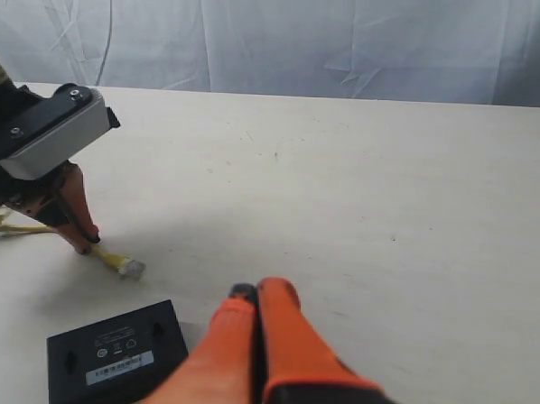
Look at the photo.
1. Up-down offset from the TCP line to the box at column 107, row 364, per the wrist camera (cm)? Answer in JSON. Count down as positive.
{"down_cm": 12.1}
2. Relative to my fingertips, how far to the side is the box (cm)? Answer in JSON. Positive means right.
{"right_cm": -9.1}
3. How far is the box from me, looking through this camera (cm)? Answer in JSON.
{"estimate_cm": 27.9}
